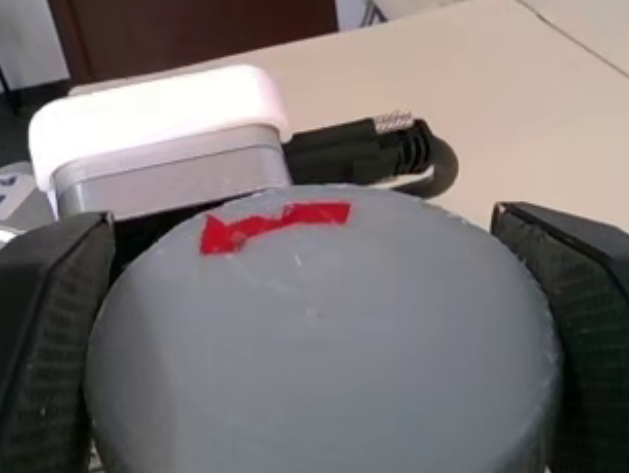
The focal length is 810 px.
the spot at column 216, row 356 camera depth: 8.0 cm.
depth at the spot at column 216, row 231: 9.4 cm.
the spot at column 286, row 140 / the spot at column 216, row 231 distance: 5.5 cm.
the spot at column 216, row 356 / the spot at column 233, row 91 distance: 6.9 cm.
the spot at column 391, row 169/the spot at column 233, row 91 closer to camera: The spot at column 233, row 91.
